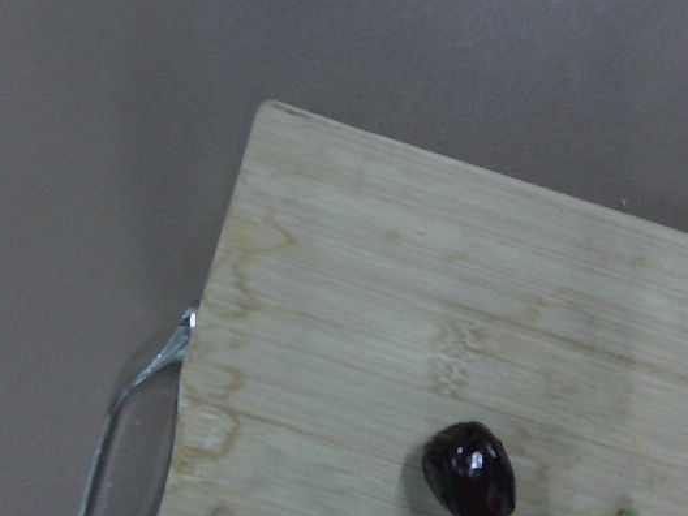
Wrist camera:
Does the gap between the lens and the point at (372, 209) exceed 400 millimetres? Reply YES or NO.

NO.

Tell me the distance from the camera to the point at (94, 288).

185 millimetres.

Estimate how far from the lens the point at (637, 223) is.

166 millimetres.

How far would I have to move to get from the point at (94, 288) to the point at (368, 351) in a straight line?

86 millimetres.

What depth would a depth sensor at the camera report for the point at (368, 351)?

169 millimetres.

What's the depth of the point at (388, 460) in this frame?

171 millimetres.

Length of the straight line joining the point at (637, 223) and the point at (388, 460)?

97 millimetres.

